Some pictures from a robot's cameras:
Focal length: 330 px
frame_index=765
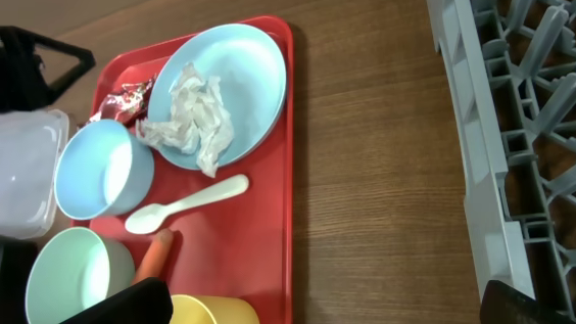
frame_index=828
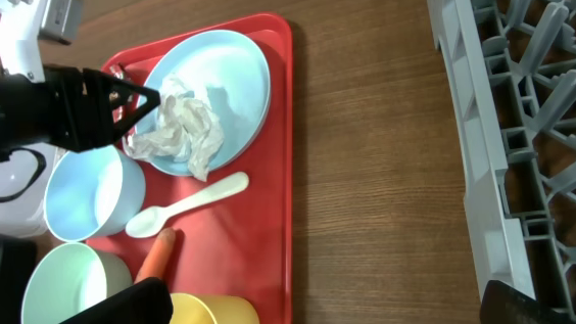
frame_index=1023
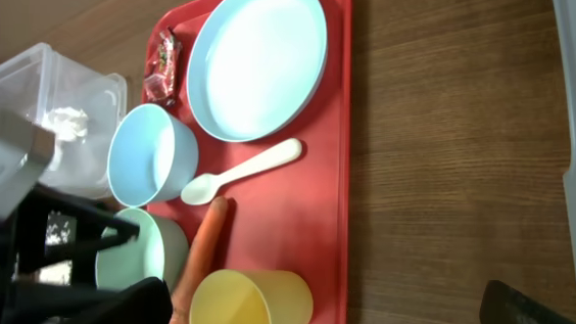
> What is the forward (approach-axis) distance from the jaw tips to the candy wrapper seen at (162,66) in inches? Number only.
14.7
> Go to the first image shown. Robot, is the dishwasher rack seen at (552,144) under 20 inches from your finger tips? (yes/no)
yes
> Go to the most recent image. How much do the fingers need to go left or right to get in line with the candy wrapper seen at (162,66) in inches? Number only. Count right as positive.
-8.3
